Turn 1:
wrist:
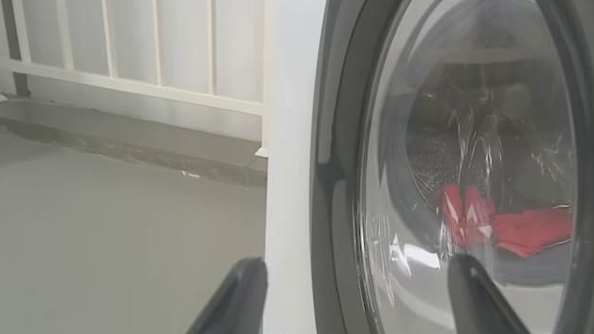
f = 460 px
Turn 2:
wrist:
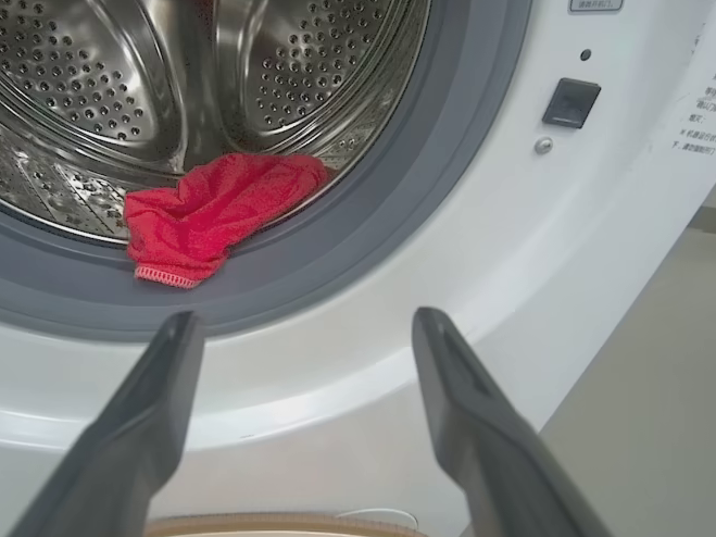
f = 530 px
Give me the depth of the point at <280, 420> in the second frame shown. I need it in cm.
34 cm
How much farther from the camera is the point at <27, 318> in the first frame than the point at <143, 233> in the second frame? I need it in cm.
56 cm
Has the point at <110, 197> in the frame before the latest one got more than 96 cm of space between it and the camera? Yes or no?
yes
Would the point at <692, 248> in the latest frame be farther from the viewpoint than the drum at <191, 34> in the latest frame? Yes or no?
yes
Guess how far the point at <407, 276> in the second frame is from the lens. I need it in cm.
31 cm
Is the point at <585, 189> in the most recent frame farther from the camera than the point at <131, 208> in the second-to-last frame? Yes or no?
no
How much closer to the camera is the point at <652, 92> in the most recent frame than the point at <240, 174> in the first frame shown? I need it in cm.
108 cm
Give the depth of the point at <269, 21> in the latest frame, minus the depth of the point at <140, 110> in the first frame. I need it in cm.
-93 cm
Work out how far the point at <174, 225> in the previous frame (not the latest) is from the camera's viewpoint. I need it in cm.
116 cm
